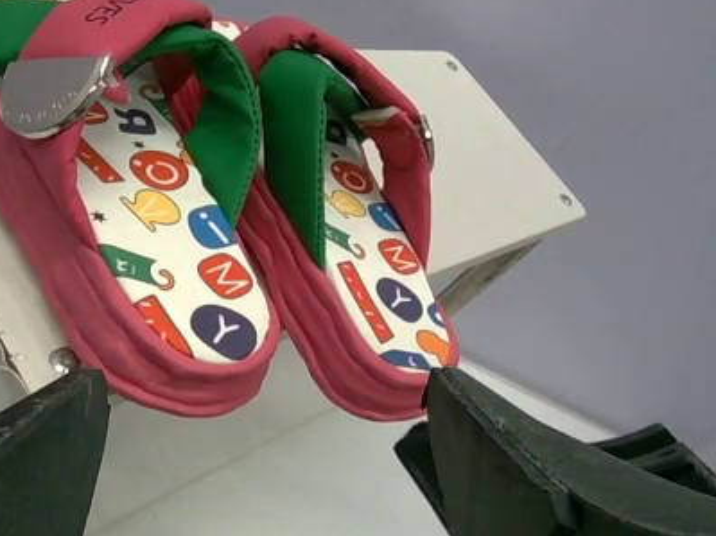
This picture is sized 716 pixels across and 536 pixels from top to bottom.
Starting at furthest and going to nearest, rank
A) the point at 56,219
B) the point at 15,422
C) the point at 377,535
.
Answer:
the point at 377,535 → the point at 56,219 → the point at 15,422

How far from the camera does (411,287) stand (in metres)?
0.343

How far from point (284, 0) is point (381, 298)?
43.2cm

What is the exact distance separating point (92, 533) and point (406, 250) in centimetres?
38.8

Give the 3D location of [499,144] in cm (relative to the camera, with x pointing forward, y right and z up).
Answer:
(59.4, 11.5, 10.1)

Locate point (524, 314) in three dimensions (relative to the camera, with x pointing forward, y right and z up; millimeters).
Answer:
(924, 213, -61)

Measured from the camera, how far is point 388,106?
0.351m

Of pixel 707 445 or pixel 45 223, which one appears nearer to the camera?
pixel 45 223

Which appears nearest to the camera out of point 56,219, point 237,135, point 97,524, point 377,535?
point 56,219

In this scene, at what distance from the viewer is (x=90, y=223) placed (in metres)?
0.251

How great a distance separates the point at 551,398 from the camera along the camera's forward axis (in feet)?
3.391

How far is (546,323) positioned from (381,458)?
29.8 centimetres

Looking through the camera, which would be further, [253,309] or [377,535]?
[377,535]

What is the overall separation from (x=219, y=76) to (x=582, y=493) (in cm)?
26.7

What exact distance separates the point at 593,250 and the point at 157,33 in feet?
2.193

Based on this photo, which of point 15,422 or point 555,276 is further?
point 555,276

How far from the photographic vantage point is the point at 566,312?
0.916m

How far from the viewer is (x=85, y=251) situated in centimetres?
25.0

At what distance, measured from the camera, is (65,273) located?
253 millimetres

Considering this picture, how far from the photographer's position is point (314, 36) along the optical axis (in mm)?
334

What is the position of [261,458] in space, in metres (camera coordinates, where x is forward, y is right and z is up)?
(0.692, -0.098, -0.191)

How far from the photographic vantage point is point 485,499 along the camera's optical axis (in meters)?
0.110

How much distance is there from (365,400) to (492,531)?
0.664 feet
